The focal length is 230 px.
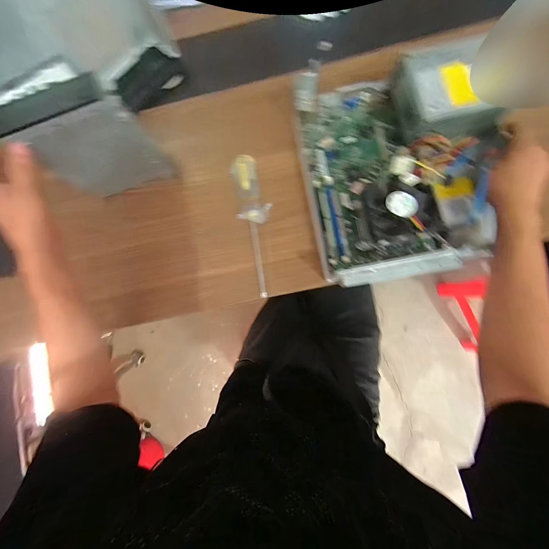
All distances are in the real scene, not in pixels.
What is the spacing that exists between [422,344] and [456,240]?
2.671 feet

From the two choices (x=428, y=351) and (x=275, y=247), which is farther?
(x=428, y=351)

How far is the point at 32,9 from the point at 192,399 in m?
1.22

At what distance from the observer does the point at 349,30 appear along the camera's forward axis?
0.56 metres

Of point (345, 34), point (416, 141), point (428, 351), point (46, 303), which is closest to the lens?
point (46, 303)

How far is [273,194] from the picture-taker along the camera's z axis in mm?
427

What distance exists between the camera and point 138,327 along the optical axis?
1.10 m

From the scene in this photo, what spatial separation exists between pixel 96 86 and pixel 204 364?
3.411 feet

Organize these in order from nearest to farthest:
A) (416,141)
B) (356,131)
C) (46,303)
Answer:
(46,303) < (416,141) < (356,131)

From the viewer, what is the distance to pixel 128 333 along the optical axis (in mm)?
1072

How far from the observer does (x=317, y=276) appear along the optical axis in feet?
1.31

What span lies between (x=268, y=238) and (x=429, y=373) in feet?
3.44

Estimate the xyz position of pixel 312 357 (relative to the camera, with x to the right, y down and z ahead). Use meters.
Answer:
(0.074, 0.164, 0.453)

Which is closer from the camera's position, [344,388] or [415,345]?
[344,388]

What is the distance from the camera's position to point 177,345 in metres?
1.11

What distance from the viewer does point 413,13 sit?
509mm

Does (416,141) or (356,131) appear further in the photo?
(356,131)

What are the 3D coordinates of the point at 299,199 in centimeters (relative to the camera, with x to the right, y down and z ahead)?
(4.6, -13.7, 42.3)

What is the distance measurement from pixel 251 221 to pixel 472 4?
632 millimetres

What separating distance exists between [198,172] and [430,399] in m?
1.25

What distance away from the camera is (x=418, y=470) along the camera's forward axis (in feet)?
3.10

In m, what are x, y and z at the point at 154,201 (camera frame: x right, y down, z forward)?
(-0.237, -0.146, 0.456)

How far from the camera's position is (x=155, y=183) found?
45.2 centimetres
